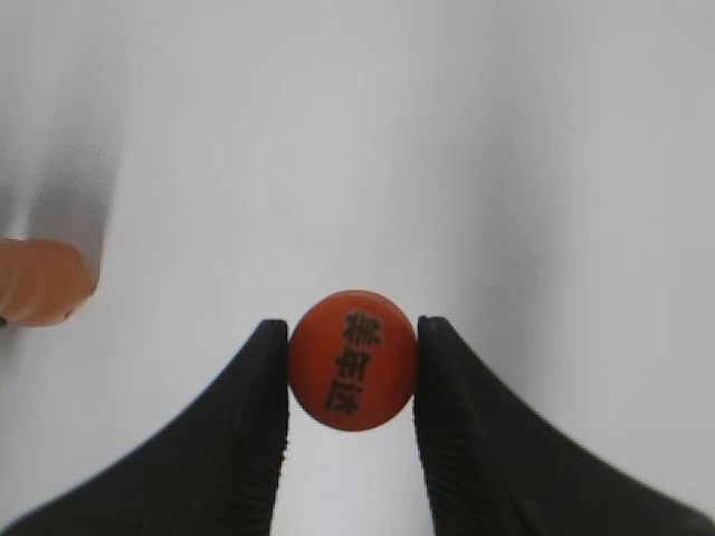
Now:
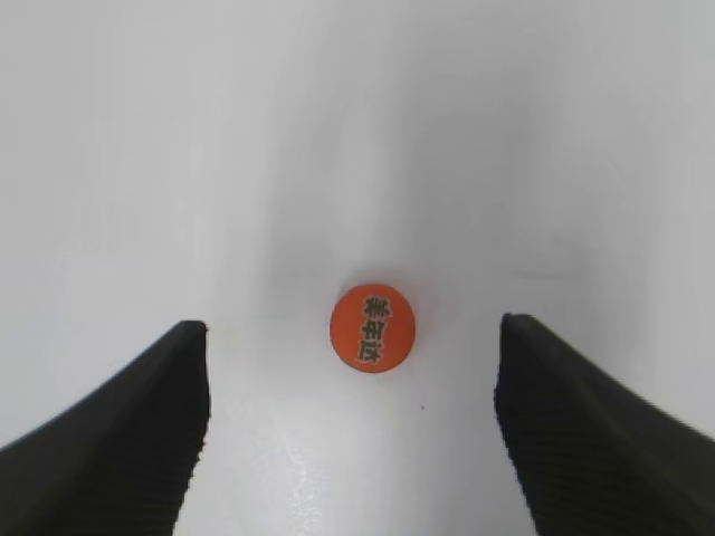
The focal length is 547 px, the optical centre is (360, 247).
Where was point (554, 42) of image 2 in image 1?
[527, 180]
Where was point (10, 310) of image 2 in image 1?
[258, 290]
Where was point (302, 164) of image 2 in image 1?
[404, 229]
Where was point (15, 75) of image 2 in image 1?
[268, 177]
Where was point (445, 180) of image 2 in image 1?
[472, 241]
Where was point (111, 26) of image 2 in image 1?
[317, 158]
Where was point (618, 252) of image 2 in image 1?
[552, 281]
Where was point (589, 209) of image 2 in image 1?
[539, 259]
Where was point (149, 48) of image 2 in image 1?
[334, 170]
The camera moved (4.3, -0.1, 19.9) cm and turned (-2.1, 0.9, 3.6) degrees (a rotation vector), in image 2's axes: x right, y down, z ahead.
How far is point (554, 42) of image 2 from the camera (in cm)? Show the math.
Same point in image 1: (527, 180)
Lens distortion: small
Corrected for the turn = (527, 180) rotated by (2.1, -0.9, -3.6) degrees = (513, 150)
Disparity in y = 150 - 42 = 108 px
Pixels from centre = 150 - 247 = -97 px
Depth = (focal length * move down - pixels from centre * move ahead) / disparity = (547 * (-0.1) - (-97) * 19.9) / 108 = (-54.7 - (-1930.3)) / 108 = 1875.6 / 108 = 17.4 cm
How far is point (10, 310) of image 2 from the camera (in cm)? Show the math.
Same point in image 1: (258, 290)
Lens distortion: small
Corrected for the turn = (258, 290) rotated by (2.1, -0.9, -3.6) degrees = (252, 277)
Disparity in x = 252 - 10 = 242 px
Pixels from centre = 252 - 360 = -108 px
Depth = (focal length * move right - pixels from centre * move ahead) / disparity = (547 * 4.3 - (-108) * 19.9) / 242 = (2352.1 - (-2149.2)) / 242 = 4501.3 / 242 = 18.6 cm
